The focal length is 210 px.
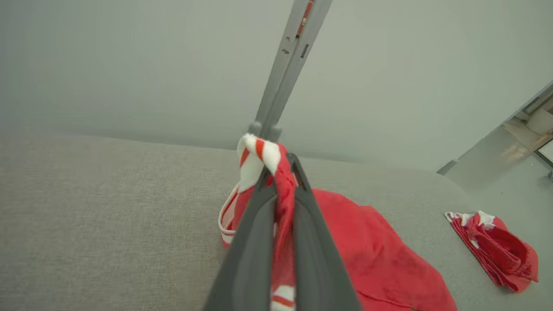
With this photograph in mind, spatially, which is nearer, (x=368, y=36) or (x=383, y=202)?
(x=383, y=202)

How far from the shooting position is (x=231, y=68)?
52.3 centimetres

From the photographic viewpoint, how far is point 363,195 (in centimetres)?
44.2

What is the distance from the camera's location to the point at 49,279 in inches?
7.02

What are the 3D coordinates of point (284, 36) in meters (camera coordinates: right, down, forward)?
(0.020, -0.265, 0.495)

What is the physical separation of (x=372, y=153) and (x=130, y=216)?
82.8 centimetres

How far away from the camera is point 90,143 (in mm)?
303

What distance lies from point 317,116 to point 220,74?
0.321 meters

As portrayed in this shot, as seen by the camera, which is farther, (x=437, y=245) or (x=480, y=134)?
(x=480, y=134)

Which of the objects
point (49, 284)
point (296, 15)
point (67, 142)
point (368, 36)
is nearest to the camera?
point (49, 284)

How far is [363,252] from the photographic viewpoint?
11.79 inches

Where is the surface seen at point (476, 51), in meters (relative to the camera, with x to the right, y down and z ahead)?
(0.609, -0.293, 0.606)

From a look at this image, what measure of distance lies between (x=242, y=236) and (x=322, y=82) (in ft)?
1.941

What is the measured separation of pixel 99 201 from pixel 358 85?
0.645 m

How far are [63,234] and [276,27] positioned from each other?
508mm

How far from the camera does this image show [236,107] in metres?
0.602

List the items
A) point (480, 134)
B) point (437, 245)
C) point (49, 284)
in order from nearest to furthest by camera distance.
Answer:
point (49, 284) → point (437, 245) → point (480, 134)

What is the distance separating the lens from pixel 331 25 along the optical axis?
0.496m

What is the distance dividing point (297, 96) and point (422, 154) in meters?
0.682

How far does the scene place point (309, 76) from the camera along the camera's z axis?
0.577 m

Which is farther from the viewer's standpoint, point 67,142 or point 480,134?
point 480,134

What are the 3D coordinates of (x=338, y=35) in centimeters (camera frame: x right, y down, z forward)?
(15.4, -27.8, 51.6)

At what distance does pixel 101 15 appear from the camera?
15.78 inches
